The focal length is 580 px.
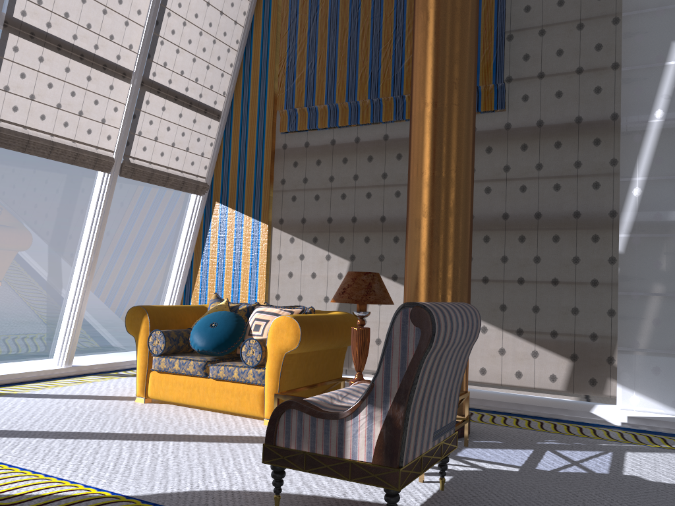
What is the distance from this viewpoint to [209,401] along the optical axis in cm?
459

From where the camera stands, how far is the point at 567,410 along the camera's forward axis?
499cm

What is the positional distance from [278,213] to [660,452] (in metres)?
4.63

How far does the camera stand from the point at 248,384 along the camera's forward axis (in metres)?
4.45

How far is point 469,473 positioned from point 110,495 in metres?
1.90

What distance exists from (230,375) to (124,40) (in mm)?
3650

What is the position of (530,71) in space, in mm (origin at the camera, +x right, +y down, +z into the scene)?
(1775, -1850, 5760)

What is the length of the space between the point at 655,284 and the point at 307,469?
380 cm

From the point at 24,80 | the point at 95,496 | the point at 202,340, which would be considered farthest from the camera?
the point at 24,80

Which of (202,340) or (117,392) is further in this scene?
(117,392)

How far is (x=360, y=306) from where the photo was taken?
13.2ft

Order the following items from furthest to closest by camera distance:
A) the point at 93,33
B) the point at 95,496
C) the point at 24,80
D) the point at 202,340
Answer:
the point at 93,33 > the point at 24,80 > the point at 202,340 > the point at 95,496

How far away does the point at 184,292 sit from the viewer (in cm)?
753

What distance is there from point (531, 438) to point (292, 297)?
3377 mm

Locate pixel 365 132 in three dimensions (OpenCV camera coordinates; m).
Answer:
(0.17, -1.42, 6.54)

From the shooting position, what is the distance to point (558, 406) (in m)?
5.12

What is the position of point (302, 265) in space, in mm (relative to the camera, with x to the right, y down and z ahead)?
(-548, 77, 6789)

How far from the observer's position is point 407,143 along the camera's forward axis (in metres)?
6.30

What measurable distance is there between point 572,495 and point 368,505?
3.62ft

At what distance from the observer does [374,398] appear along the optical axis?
2.42 m

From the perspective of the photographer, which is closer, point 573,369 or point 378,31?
point 573,369

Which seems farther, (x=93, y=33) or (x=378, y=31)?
(x=378, y=31)

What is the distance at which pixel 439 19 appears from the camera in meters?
4.29
